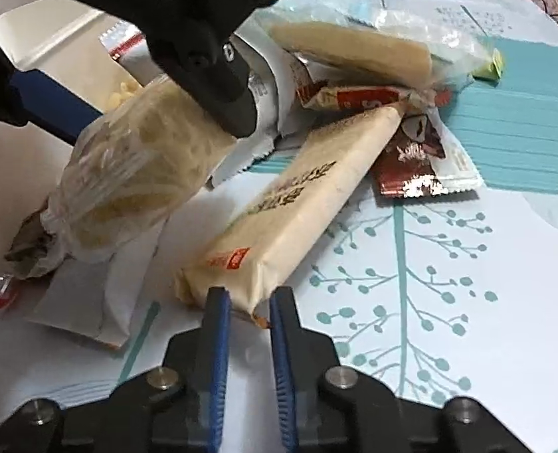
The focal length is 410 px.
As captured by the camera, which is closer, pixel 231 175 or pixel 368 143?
pixel 368 143

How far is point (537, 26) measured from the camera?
0.35m

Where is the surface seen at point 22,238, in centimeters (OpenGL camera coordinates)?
(-12.5, -0.8, -17.2)

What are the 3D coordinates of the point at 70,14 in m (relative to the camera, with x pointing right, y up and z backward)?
(-0.218, 0.221, -0.345)

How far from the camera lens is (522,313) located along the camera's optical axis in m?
0.14

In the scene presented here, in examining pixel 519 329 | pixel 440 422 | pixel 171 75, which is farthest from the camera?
pixel 519 329

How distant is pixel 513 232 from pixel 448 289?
0.158 feet

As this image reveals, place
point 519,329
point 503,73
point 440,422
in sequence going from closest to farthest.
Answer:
point 440,422, point 519,329, point 503,73

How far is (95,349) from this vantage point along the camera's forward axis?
0.15 m

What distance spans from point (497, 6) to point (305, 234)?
455 mm

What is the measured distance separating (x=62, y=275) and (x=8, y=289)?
44 mm

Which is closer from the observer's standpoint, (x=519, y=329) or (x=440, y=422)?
(x=440, y=422)

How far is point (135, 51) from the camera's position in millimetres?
189

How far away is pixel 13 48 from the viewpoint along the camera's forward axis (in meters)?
0.38

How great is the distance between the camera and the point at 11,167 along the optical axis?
0.17 meters

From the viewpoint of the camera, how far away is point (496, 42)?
0.32m

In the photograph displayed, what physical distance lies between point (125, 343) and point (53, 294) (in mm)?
40

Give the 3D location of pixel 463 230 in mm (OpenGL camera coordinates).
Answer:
(85, -3, -174)

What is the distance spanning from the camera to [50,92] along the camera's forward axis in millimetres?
127

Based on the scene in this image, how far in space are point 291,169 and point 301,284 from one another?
5.4 centimetres

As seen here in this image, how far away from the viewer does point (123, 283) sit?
16.2 centimetres

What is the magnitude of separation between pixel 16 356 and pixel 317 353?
140 mm

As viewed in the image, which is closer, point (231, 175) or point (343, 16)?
point (343, 16)
